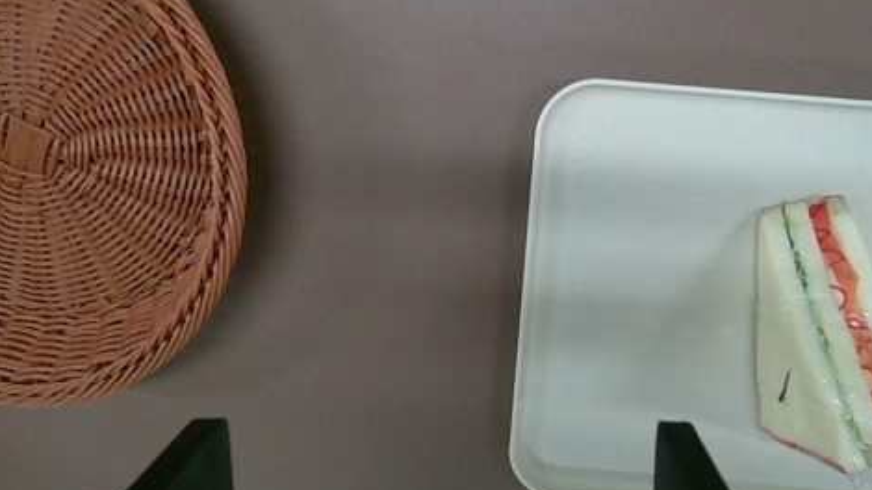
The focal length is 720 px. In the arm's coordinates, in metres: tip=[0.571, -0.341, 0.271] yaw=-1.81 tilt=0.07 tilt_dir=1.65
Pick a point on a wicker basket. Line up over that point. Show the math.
Wicker basket: pixel (75, 156)
Going straight down, the gripper lands at: (511, 201)
Offset right in the image ≈ -0.258 m
Offset up in the image ≈ 0.029 m
Image right, in the arm's axes = (cos(yaw), sin(yaw)) = (cos(-1.81), sin(-1.81)) = (-0.237, -0.972)
Image up, in the arm's axes = (-sin(yaw), cos(yaw)) = (0.972, -0.237)
Move = offset right × image right + offset up × image up = -0.258 × (-0.237, -0.972) + 0.029 × (0.972, -0.237) = (0.089, 0.244) m
Target = tip + move = (0.571, -0.341) + (0.089, 0.244) = (0.660, -0.097) m
Distance to move = √(0.089² + 0.244²) = 0.260 m
Lined up to begin with (within 0.02 m)? 0.260 ≥ 0.02, so no
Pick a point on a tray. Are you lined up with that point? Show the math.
Tray: pixel (655, 175)
Going straight down, the gripper lands at: (511, 201)
Offset right in the image ≈ 0.084 m
Offset up in the image ≈ 0.016 m
Image right, in the arm's axes = (cos(yaw), sin(yaw)) = (cos(-1.81), sin(-1.81)) = (-0.237, -0.972)
Image up, in the arm's axes = (-sin(yaw), cos(yaw)) = (0.972, -0.237)
Move = offset right × image right + offset up × image up = 0.084 × (-0.237, -0.972) + 0.016 × (0.972, -0.237) = (-0.004, -0.085) m
Target = tip + move = (0.571, -0.341) + (-0.004, -0.085) = (0.567, -0.426) m
Distance to move = √((-0.004)² + (-0.085)²) = 0.085 m
Lined up (within 0.02 m)? 0.085 ≥ 0.02, so no
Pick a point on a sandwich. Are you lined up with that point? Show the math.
Sandwich: pixel (833, 375)
Going straight down, the gripper lands at: (511, 201)
Offset right in the image ≈ 0.165 m
Offset up in the image ≈ -0.075 m
Image right, in the arm's axes = (cos(yaw), sin(yaw)) = (cos(-1.81), sin(-1.81)) = (-0.237, -0.972)
Image up, in the arm's axes = (-sin(yaw), cos(yaw)) = (0.972, -0.237)
Move = offset right × image right + offset up × image up = 0.165 × (-0.237, -0.972) + (-0.075) × (0.972, -0.237) = (-0.112, -0.143) m
Target = tip + move = (0.571, -0.341) + (-0.112, -0.143) = (0.459, -0.484) m
Distance to move = √((-0.112)² + (-0.143)²) = 0.182 m
Lined up (within 0.02 m)? 0.182 ≥ 0.02, so no
